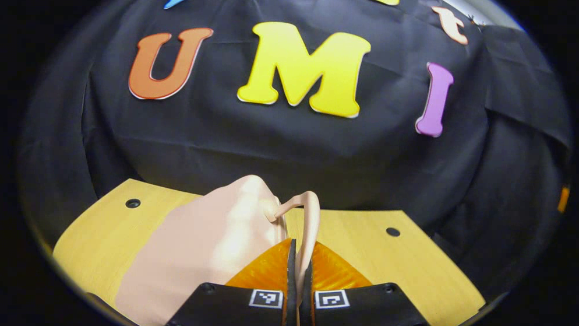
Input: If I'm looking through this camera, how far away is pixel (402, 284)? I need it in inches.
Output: 10.7in
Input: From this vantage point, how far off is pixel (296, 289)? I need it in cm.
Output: 7.7cm
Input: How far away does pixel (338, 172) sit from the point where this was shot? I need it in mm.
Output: 540mm
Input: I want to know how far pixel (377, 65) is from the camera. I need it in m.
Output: 0.422m
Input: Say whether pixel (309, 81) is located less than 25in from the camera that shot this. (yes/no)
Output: yes
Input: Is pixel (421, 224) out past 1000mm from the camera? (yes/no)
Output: no
